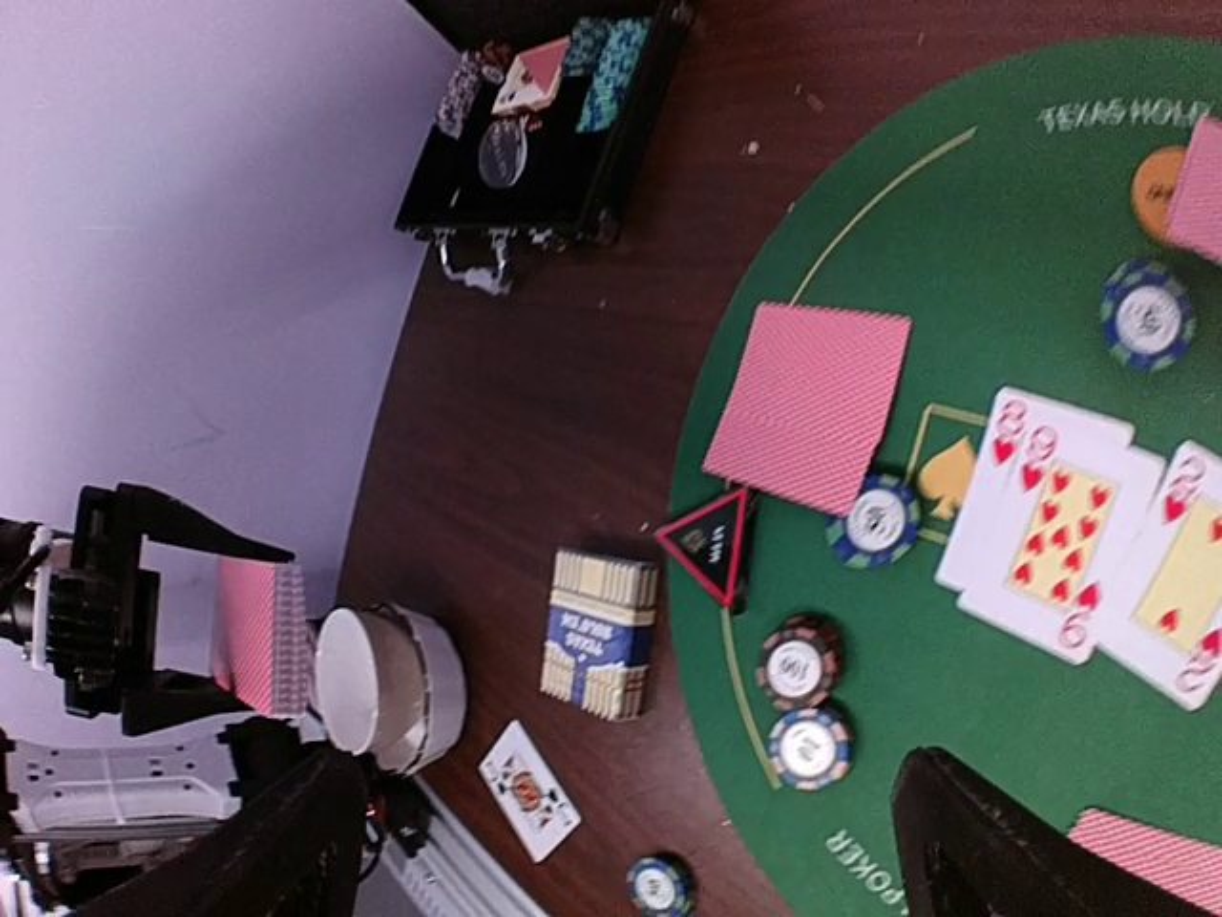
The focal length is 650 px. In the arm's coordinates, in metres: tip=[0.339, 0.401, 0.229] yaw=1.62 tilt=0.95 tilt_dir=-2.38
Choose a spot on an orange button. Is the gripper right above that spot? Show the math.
Orange button: at (1159, 188)
Where the gripper would land: (964, 665)
Gap right in the image ~ 0.129 m
Gap up in the image ~ 0.188 m
Image right, in the arm's axes = (cos(yaw), sin(yaw)) = (cos(1.62), sin(1.62)) = (-0.049, 0.999)
Image up, in the arm's axes = (-sin(yaw), cos(yaw)) = (-0.999, -0.049)
Move = gap right * image right + gap up * image up = 0.129 * (-0.049, 0.999) + 0.188 * (-0.999, -0.049) = (-0.194, 0.120) m
Target = tip + move = (0.339, 0.401) + (-0.194, 0.120) = (0.145, 0.521) m
Length of the move = sqrt((-0.194)**2 + 0.120**2) = 0.228 m
Lined up (within 0.02 m)? 0.228 >= 0.02, so no
